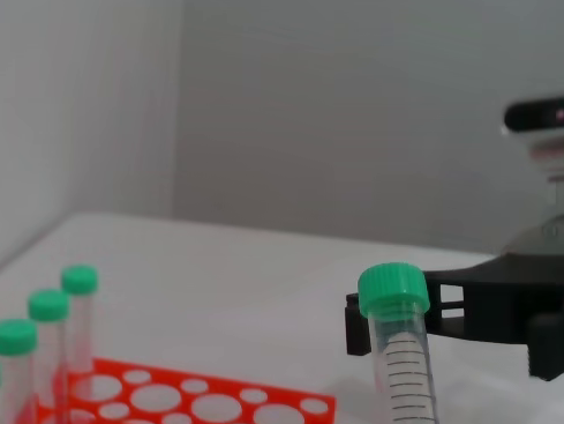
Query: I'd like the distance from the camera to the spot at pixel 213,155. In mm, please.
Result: The depth is 1212mm.
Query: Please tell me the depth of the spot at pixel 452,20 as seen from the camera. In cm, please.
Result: Roughly 111cm.
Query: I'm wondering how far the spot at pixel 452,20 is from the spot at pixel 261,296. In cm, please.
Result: Roughly 64cm.
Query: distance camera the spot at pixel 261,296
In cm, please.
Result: 68cm or so.
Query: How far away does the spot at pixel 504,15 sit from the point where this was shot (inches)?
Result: 44in, roughly.
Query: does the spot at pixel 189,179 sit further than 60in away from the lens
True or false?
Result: false
